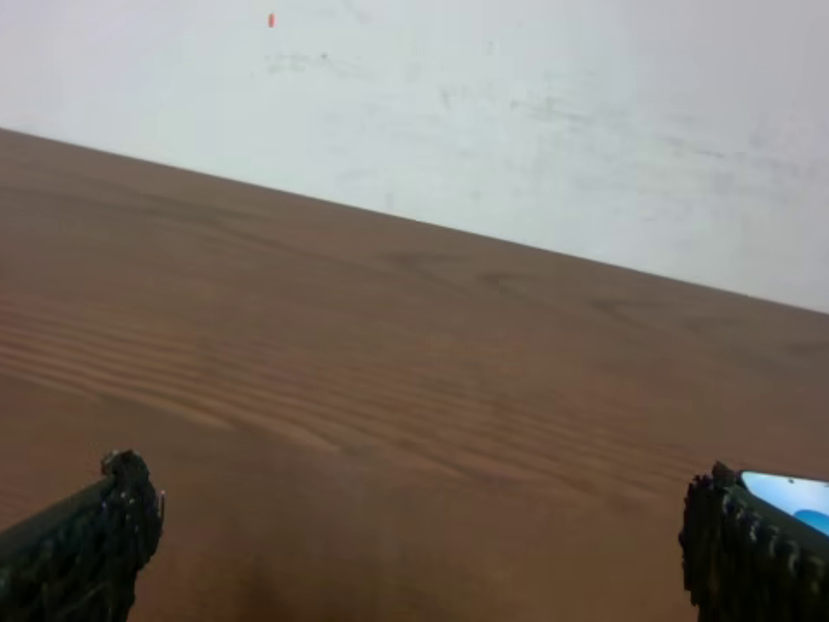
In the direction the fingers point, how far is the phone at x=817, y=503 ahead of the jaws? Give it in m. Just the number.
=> 0.192
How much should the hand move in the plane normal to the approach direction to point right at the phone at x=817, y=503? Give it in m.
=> right 0.252 / down 0.191
